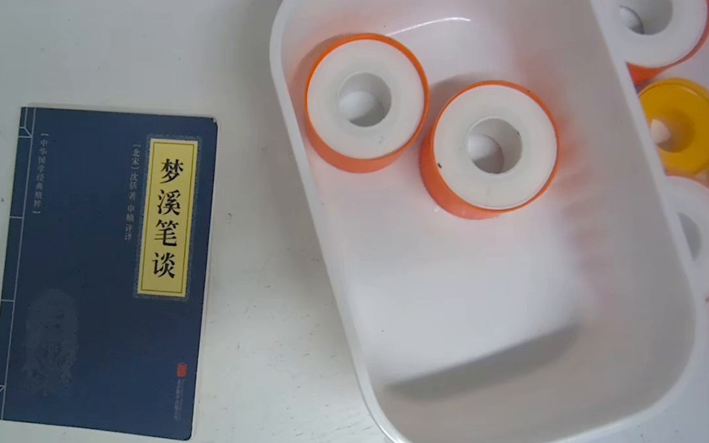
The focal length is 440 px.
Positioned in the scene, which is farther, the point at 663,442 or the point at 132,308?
the point at 663,442

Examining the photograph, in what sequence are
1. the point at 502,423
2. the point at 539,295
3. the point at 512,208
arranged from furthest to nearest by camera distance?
1. the point at 539,295
2. the point at 512,208
3. the point at 502,423

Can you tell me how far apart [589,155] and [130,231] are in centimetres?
26.0

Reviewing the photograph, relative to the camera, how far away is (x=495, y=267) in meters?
0.29

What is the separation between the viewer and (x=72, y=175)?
0.25 meters

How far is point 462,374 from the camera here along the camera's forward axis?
273 mm

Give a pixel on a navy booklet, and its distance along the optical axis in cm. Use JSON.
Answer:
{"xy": [105, 275], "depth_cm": 24.3}

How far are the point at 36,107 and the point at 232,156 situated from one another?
5.07 inches

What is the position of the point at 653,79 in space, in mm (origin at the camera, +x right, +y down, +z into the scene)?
(179, -80, 323)

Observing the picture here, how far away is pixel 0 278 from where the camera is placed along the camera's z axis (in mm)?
241

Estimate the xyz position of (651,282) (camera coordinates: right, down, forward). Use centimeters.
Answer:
(13.7, 2.9, 23.9)

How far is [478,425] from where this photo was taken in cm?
23.4

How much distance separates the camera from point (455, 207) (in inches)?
10.73

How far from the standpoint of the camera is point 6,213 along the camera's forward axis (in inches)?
9.75

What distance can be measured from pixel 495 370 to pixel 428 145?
13.1 cm

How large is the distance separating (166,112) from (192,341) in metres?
0.14

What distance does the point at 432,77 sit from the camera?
299 millimetres

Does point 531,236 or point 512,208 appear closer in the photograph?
point 512,208
